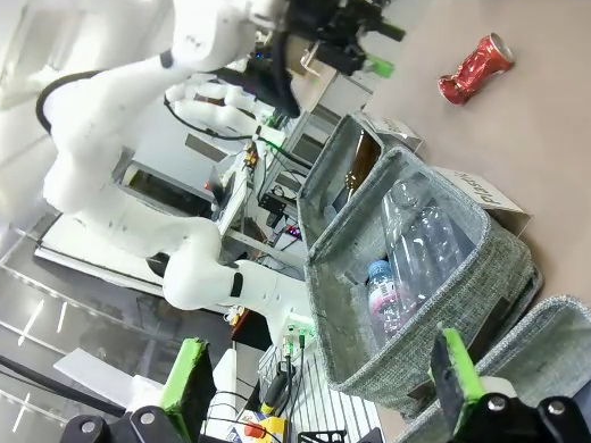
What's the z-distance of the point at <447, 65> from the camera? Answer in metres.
0.681
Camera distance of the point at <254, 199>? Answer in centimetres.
267.4
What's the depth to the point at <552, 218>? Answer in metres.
0.354
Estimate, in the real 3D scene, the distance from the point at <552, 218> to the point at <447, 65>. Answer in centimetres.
43.2
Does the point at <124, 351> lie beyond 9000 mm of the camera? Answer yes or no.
no
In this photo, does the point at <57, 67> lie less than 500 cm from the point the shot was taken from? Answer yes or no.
yes
